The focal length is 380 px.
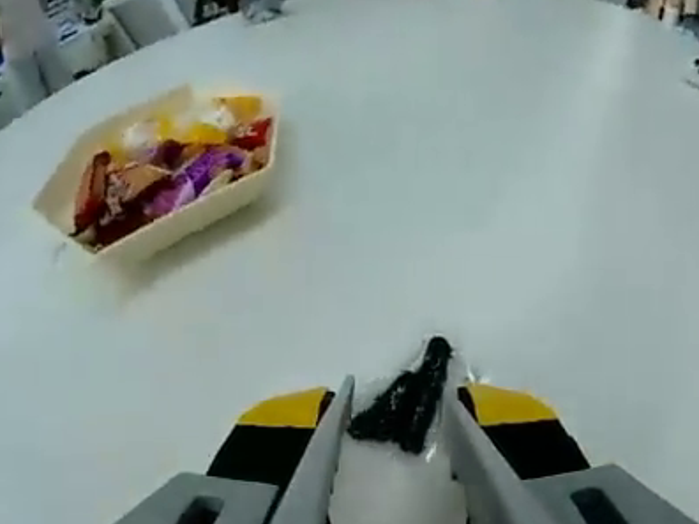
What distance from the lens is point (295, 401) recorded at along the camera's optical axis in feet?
0.320

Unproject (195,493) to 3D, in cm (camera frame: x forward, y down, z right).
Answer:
(5.6, 4.4, -2.9)

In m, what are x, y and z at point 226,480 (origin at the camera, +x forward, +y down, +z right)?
(0.061, 0.042, -0.024)

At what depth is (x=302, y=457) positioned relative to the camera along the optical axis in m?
0.071

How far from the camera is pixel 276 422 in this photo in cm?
8.6

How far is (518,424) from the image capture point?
0.253 ft

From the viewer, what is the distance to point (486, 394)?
93 mm

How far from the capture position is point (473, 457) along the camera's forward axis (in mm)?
69

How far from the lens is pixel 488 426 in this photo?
0.078 metres

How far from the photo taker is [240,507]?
2.14 inches

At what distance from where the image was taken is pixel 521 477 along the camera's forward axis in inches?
2.37

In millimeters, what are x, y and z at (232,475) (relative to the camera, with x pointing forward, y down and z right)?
(66, 45, -25)
